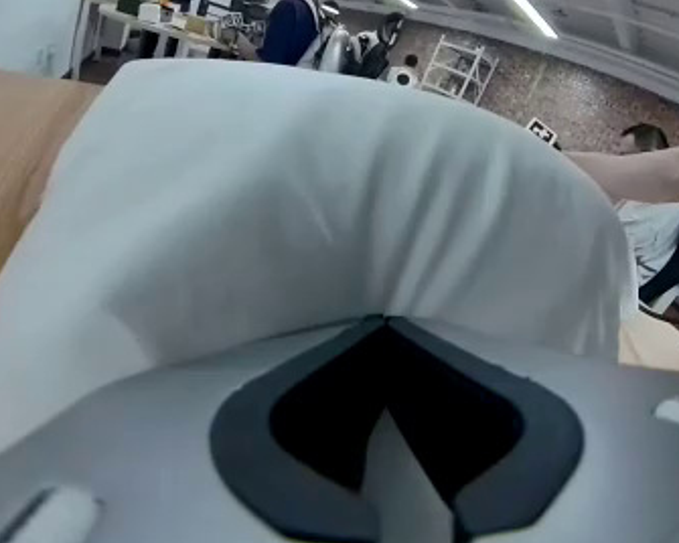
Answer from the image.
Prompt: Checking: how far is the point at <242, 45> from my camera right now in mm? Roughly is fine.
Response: 1180

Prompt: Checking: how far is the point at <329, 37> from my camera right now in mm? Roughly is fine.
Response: 1099

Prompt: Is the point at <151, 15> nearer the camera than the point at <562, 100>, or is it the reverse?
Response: point at <151, 15>

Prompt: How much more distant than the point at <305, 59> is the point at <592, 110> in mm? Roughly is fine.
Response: 2040

